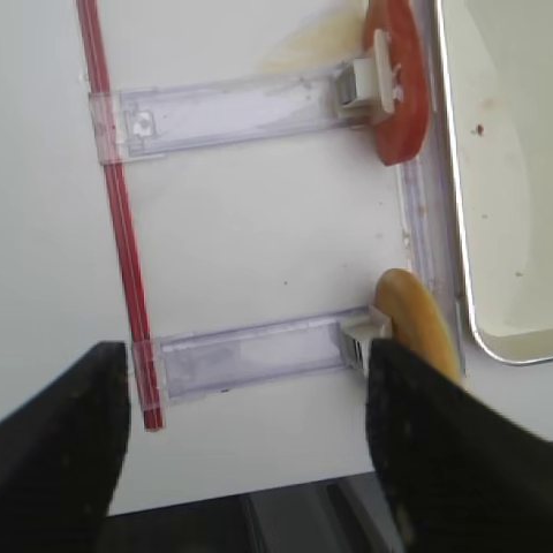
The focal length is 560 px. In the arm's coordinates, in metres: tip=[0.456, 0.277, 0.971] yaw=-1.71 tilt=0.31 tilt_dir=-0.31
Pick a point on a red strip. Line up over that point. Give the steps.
Red strip: at (115, 220)
Going straight down, the gripper lands at: (225, 273)
Gap right in the picture ≈ -0.062 m
Gap up in the picture ≈ 0.031 m
Picture right, in the arm's axes = (cos(yaw), sin(yaw)) = (cos(-1.71), sin(-1.71)) = (-0.139, -0.990)
Picture up, in the arm's axes = (-sin(yaw), cos(yaw)) = (0.990, -0.139)
Move = gap right × picture right + gap up × picture up = -0.062 × (-0.139, -0.990) + 0.031 × (0.990, -0.139) = (0.039, 0.057) m
Goal = tip + move = (0.456, 0.277) + (0.039, 0.057) = (0.495, 0.334) m
Distance to move = √(0.039² + 0.057²) = 0.069 m
Lined up before the move (within 0.02 m)? 0.069 ≥ 0.02, so no
